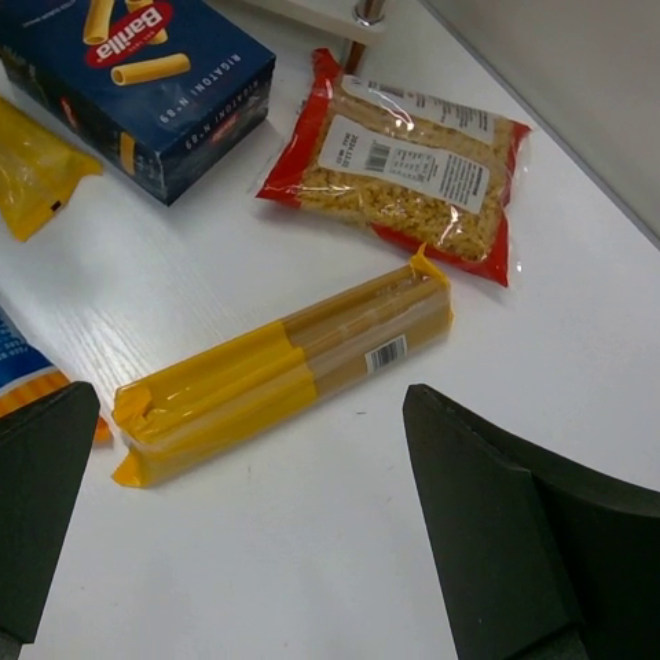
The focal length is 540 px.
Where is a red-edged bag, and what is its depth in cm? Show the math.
Pixel: (409, 165)
Opposite edges: (297, 125), (508, 201)
Span in the image = sqrt((508 - 297)**2 + (201 - 125)**2) = 224 px
Real span ~ 19.3 cm
Distance from the camera = focal length * real span / span in the image = 540 * 19.3 / 224 = 46.5 cm
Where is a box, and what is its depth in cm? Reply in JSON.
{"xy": [161, 83], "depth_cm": 41.4}
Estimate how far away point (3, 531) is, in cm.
9.9
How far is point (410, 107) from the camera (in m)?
0.465
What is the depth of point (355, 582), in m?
0.378
